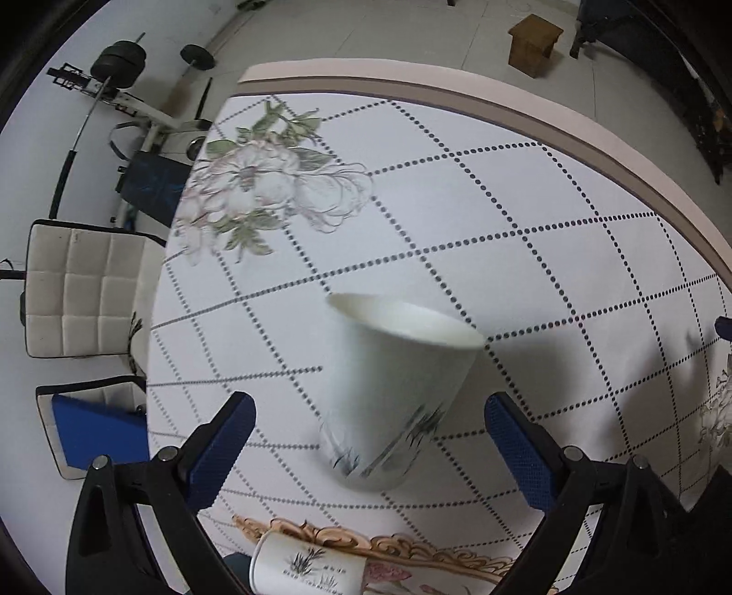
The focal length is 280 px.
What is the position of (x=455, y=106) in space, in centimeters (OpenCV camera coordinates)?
(6.5, -15.3, 16.2)

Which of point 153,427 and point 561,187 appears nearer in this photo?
point 561,187

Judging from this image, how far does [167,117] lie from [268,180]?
1898mm

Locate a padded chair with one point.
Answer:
(83, 288)

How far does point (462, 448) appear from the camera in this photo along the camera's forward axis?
173mm

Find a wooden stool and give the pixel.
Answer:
(533,43)

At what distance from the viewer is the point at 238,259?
0.206 m

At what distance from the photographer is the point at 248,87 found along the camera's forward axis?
0.202 m

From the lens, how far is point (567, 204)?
14.8 centimetres

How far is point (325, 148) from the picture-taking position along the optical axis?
0.609 ft

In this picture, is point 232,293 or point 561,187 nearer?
point 561,187

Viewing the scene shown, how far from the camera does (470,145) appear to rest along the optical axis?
16.2 cm

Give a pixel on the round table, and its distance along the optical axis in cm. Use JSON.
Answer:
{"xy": [503, 205], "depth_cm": 16.0}

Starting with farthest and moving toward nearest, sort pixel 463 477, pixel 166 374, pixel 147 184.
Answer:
pixel 147 184, pixel 166 374, pixel 463 477

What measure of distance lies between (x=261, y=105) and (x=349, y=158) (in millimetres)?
121

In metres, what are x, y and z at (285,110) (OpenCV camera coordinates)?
(-0.073, -0.176, 0.193)

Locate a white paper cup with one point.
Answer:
(394, 389)

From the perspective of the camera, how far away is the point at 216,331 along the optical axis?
0.705 feet

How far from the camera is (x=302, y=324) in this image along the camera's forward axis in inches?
7.68

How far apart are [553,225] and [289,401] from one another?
230 millimetres

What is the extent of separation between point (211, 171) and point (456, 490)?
0.347 metres
